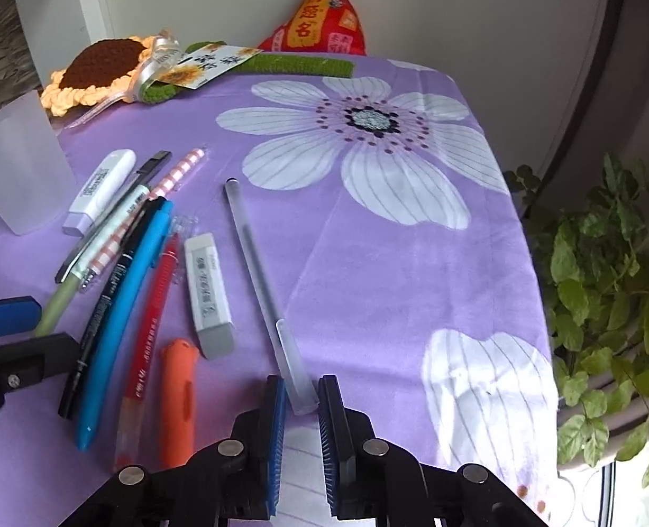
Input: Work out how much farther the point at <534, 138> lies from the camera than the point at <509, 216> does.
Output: 419 mm
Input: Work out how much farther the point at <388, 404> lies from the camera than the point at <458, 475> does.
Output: 56 mm
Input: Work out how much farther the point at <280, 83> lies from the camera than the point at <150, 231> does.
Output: 153 mm
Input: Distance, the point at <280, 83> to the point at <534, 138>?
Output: 628 mm
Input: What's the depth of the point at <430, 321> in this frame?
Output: 144 mm
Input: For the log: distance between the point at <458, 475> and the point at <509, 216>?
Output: 181 mm
